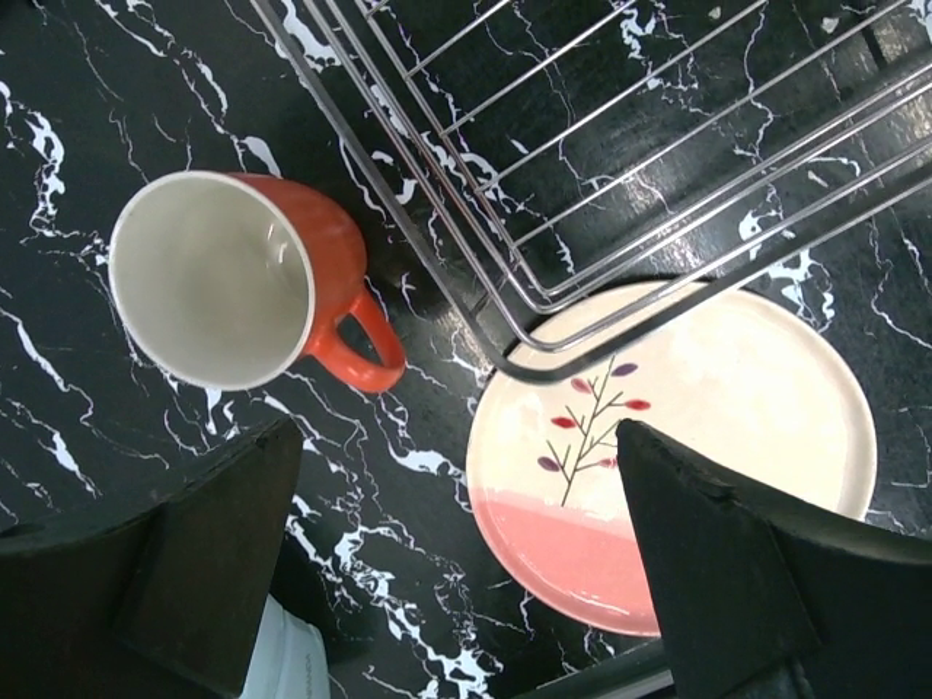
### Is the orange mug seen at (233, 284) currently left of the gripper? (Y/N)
Y

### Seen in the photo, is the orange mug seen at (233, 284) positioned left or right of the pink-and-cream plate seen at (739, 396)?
left

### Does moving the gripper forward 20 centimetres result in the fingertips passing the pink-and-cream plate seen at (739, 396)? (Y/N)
Y

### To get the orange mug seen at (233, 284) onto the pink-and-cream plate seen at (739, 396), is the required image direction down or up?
down

